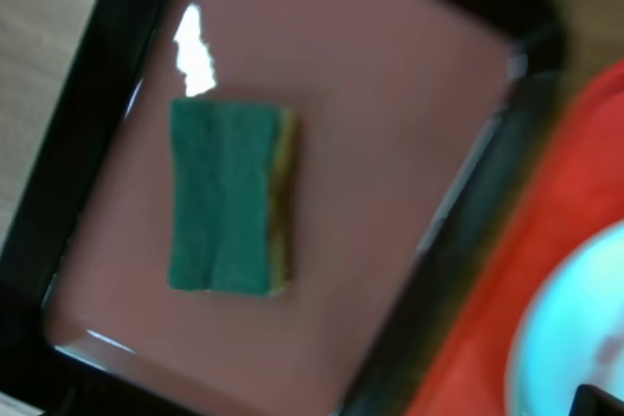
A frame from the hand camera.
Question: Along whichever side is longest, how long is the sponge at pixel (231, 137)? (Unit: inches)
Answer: It comes to about 3.5 in.

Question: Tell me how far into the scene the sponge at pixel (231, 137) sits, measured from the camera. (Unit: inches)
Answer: Approximately 8.2 in.

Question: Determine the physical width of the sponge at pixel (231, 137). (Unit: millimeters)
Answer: Just about 55 mm.

